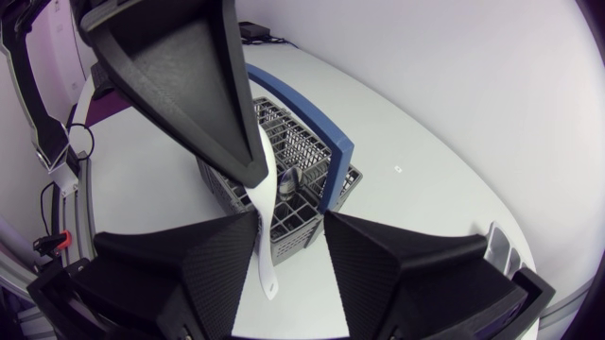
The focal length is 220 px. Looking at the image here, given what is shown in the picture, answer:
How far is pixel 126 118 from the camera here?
0.46 metres

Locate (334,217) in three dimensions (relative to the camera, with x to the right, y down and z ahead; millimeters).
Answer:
(22, 32, 112)

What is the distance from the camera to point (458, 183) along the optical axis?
45.0 centimetres

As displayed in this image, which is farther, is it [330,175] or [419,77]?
[419,77]

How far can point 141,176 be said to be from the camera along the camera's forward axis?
35.3cm

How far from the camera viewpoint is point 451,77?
472mm

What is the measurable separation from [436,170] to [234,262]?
55.1cm

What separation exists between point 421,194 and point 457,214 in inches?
4.52

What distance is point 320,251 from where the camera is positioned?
0.31 metres

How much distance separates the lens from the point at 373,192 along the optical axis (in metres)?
0.40

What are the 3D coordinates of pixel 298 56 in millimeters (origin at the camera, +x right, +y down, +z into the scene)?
(18, -439, 844)

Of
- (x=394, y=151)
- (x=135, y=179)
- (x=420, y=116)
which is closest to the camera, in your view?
(x=135, y=179)

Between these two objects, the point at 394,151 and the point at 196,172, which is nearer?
the point at 196,172

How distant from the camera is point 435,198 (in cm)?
40.7

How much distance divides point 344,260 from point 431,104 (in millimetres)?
664

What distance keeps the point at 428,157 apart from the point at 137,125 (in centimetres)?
78.0

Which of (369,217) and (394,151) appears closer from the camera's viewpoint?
(369,217)

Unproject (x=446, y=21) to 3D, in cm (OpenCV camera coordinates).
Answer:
(43.0, -38.9, 39.5)

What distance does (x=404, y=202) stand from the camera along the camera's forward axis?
0.39 meters

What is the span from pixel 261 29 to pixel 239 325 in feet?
3.67

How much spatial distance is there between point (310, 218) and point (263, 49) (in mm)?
847

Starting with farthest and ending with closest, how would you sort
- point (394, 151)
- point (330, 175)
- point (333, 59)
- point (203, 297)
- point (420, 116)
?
point (333, 59) > point (420, 116) > point (394, 151) > point (330, 175) > point (203, 297)

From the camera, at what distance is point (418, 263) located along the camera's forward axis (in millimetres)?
46
